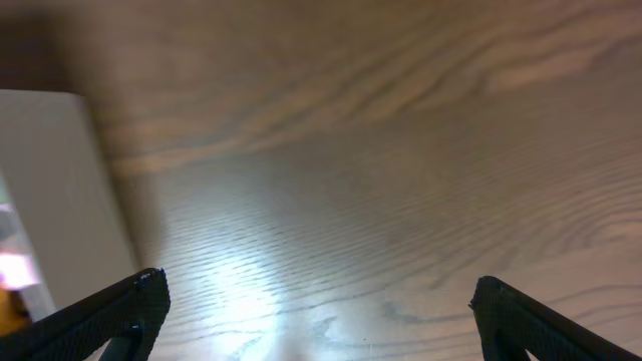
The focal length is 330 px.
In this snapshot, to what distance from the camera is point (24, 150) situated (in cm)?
20.1

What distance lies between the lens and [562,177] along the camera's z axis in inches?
12.30

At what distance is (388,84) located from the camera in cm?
28.0

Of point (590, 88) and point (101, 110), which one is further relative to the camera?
point (590, 88)

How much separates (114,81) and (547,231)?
1.379 feet

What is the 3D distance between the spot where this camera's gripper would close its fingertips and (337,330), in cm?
26.2

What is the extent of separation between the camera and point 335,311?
0.323 meters

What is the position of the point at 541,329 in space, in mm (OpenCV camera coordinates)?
(46, 31, 67)

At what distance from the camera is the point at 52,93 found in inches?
9.23

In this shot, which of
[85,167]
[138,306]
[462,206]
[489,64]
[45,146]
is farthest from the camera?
[462,206]

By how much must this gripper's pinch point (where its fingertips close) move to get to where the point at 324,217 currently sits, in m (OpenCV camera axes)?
(0.006, 0.000, 0.207)

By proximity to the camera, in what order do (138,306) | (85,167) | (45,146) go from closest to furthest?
(138,306) → (45,146) → (85,167)

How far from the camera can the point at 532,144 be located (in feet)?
0.992

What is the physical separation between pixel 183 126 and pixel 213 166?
0.136 ft

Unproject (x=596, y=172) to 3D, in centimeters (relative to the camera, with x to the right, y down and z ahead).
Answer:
(27.2, -0.6, 31.5)

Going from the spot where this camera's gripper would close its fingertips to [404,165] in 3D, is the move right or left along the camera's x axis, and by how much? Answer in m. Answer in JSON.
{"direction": "right", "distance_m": 0.079}

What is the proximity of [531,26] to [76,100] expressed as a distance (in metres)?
0.387

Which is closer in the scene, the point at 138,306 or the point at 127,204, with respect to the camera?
the point at 138,306

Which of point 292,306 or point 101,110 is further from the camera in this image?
point 292,306

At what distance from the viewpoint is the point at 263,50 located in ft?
0.872

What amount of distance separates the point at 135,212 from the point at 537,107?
0.374 m

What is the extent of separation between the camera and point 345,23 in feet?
0.875

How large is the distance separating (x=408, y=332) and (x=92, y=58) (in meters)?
0.382

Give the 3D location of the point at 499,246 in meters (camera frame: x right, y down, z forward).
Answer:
(0.180, 0.067, 0.322)

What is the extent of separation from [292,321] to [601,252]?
1.073 ft

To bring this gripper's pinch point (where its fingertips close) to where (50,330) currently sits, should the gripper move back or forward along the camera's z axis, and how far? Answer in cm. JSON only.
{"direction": "back", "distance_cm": 3.1}

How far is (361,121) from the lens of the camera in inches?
11.22
